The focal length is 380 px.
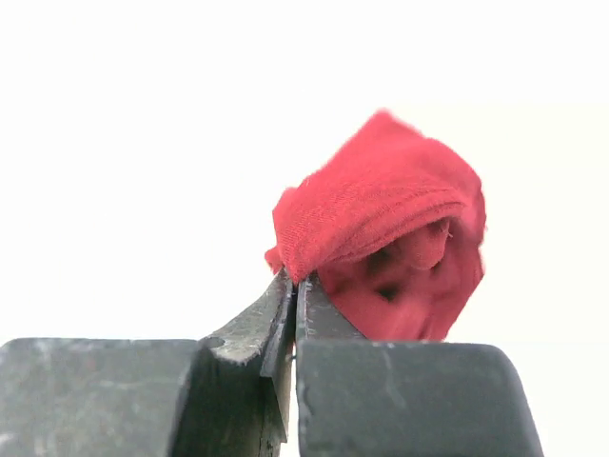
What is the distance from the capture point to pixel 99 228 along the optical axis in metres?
0.45

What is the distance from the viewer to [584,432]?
0.38 metres

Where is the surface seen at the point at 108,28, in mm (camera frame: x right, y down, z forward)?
(-268, -262, 489)

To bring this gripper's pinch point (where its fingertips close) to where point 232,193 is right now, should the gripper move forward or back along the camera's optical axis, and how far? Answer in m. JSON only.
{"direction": "forward", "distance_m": 0.295}

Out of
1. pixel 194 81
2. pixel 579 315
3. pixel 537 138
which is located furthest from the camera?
pixel 194 81

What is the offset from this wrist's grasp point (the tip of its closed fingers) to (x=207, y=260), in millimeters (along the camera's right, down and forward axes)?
(-116, 21, 284)

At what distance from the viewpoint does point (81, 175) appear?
46.0 cm

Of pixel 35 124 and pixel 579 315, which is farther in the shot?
pixel 35 124

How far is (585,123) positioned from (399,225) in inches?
16.74

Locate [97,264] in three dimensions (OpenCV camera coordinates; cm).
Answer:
(-25.5, 4.5, 44.1)

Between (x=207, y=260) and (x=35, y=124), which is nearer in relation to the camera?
(x=207, y=260)

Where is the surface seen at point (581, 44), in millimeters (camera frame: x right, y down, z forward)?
(284, -192, 389)

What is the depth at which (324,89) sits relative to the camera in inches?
17.95

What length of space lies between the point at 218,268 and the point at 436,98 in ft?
1.07

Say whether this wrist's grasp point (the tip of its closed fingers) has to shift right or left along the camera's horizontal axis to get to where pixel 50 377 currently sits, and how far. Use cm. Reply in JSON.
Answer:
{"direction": "left", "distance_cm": 1.7}

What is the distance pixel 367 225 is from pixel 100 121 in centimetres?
46.0

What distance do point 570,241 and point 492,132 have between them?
14.8 cm

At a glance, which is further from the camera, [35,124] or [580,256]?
[35,124]

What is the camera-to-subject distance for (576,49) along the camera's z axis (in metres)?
0.40

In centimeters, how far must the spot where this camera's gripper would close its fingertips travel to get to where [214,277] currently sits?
30.3

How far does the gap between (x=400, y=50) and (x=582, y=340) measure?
0.39 meters

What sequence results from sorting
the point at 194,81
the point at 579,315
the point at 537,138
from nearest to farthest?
the point at 579,315, the point at 537,138, the point at 194,81

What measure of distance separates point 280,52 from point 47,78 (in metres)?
0.31

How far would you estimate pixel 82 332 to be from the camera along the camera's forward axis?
43.0 cm

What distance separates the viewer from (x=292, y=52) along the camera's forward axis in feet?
1.53

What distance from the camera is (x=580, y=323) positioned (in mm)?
395

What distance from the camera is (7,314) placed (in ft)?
1.44
